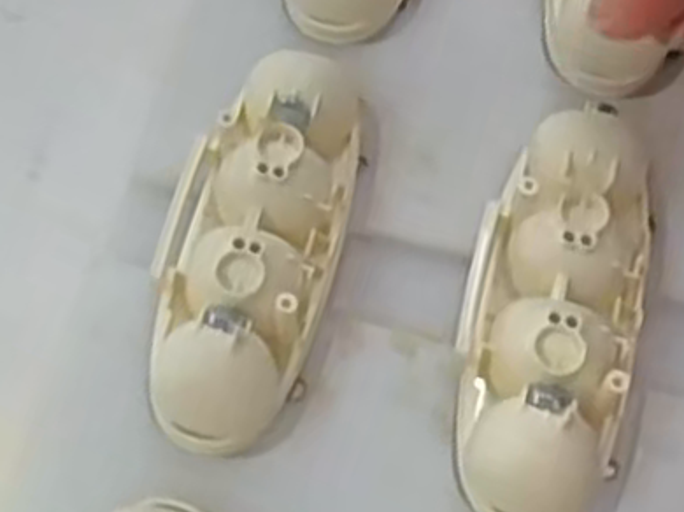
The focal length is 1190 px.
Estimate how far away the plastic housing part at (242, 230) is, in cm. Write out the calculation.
Edges: (309, 51), (189, 450)
Actual size ≈ 6.3 cm
Apparent size = sqrt((309 - 189)^2 + (450 - 51)^2) = 417 px
Depth = focal length * actual size / apparent size = 1190 * 6.3 / 417 = 18.0 cm
